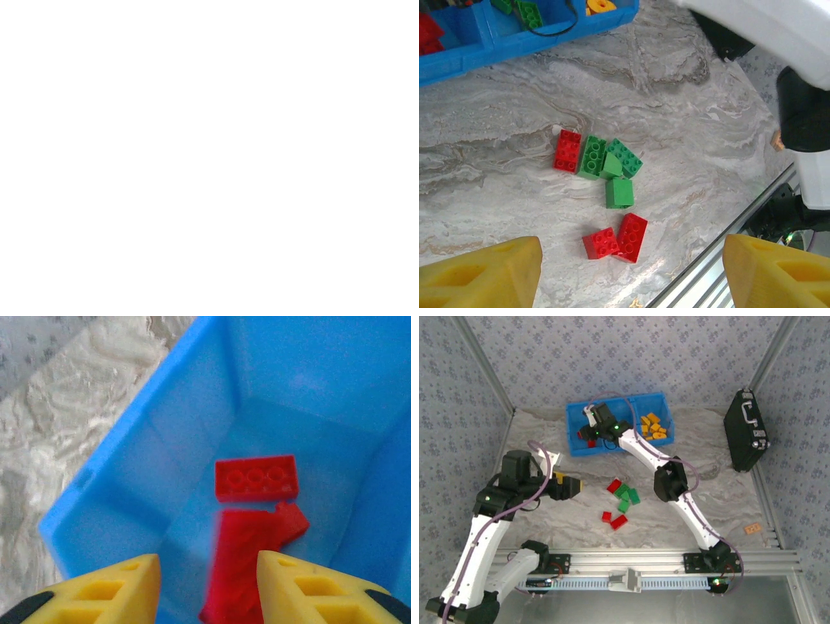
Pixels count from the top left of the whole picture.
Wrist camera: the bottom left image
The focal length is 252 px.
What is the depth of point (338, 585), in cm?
6.6
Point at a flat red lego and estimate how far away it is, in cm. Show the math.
Position in the image: (257, 478)
Endpoints: (215, 482), (297, 476)
Size in pixels = √((297 - 215)² + (482 - 476)²) = 82 px
Physical size ≈ 6.4 cm
Depth = focal length · physical size / size in pixels = 252 · 6.4 / 82 = 19.7 cm
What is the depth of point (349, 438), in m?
0.218
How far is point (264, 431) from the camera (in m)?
0.239
